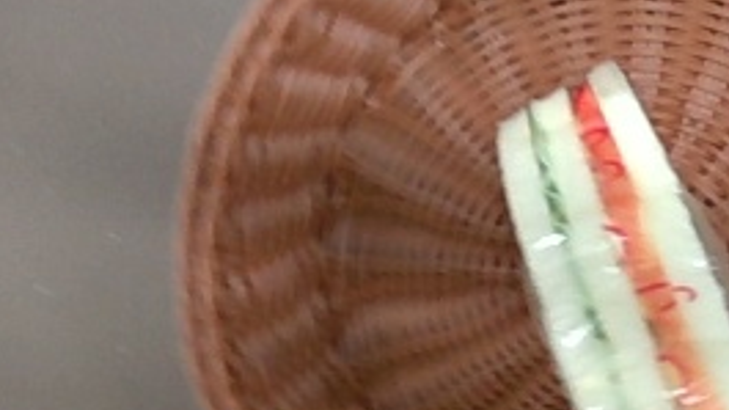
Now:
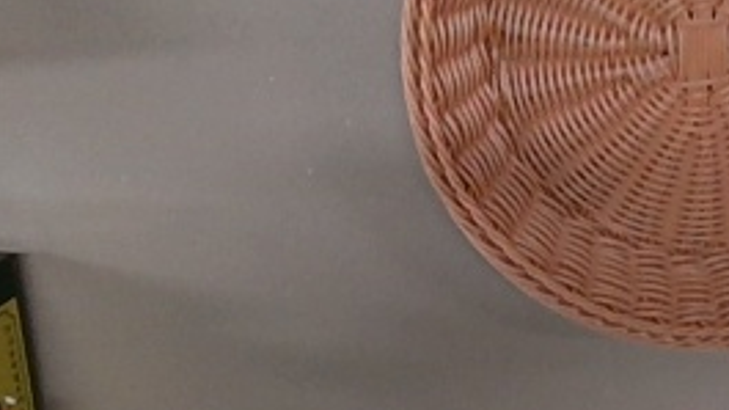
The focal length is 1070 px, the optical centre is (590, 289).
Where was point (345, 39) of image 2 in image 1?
[132, 123]
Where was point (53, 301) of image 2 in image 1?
out of view
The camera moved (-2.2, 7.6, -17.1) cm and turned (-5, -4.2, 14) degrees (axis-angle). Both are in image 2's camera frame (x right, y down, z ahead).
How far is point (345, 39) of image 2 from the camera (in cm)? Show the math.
Match in image 1: (132, 123)
Lens distortion: small
Without the rotation = (132, 123) rotated by (5, 4.2, -14) degrees = (179, 138)
Disparity in x = 179 - 345 = -166 px
Pixels from centre = 179 - 590 = -411 px
Depth = (focal length × move right - pixels from centre × move ahead) / disparity = (1070 × (-2.2) - (-411) × (-17.1)) / (-166) = (-2354 - 7028.1) / (-166) = -9382.1 / (-166) = 56.5 cm
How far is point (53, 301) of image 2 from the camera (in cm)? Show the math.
Match in image 1: out of view, so can't triangulate
Depth ≈ 61.4 cm
